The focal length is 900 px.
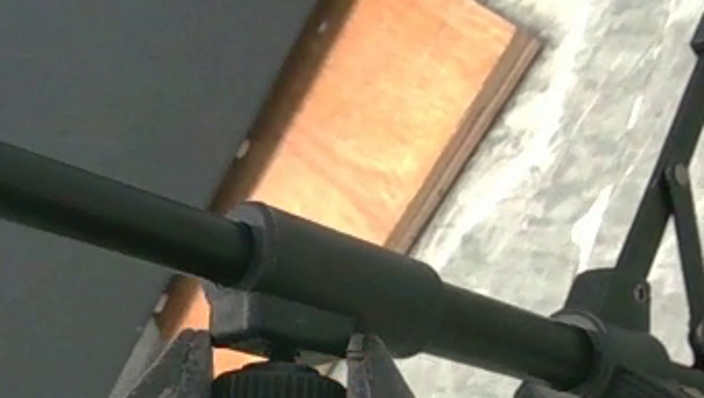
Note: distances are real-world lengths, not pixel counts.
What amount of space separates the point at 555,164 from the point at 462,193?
0.042m

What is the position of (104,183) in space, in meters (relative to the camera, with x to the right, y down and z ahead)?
(-0.036, -0.002, 0.128)

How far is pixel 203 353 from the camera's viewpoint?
0.131 metres

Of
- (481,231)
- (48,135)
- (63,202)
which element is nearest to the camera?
(63,202)

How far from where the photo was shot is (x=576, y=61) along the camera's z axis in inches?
12.41

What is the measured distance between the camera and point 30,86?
39.2cm

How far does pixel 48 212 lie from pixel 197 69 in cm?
28.6

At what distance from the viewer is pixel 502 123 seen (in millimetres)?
335

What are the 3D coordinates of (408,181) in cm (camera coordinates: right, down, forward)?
(2.1, -0.6, 34.4)

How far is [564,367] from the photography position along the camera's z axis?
0.599 ft

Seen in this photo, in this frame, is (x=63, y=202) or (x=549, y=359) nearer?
(x=63, y=202)

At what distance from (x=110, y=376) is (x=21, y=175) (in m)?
0.342

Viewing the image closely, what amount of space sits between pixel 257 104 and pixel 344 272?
0.902 feet

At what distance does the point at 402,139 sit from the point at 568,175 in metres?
0.074

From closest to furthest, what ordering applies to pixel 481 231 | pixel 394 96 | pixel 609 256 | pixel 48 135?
1. pixel 609 256
2. pixel 481 231
3. pixel 394 96
4. pixel 48 135

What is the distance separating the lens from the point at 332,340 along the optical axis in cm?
14.2

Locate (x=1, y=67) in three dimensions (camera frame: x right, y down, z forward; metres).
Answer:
(-0.153, -0.057, 0.388)

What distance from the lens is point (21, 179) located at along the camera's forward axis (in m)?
0.120

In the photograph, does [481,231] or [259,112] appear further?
[259,112]

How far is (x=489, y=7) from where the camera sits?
0.358 metres

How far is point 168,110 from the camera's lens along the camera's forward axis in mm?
405

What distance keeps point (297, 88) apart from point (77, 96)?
0.100m
